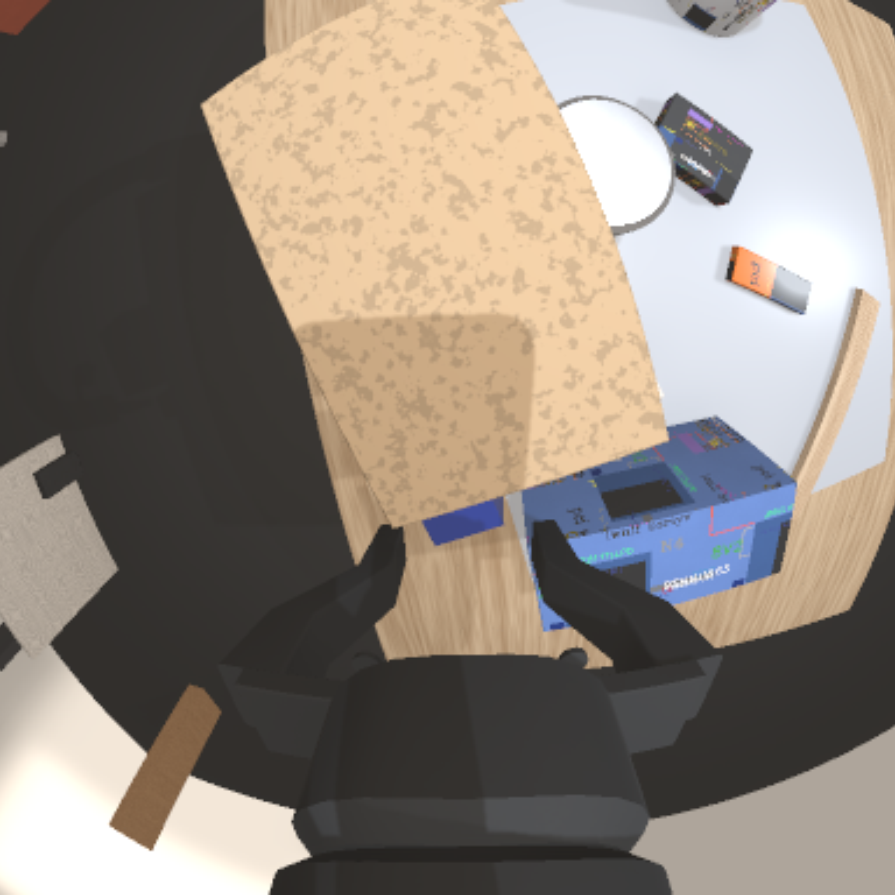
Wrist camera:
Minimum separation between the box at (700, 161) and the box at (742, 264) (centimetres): 3.4
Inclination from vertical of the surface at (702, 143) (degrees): 90
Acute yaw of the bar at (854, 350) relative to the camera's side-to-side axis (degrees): 78
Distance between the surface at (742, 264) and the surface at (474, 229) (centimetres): 28.1
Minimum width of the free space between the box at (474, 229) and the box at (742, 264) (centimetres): 14.5
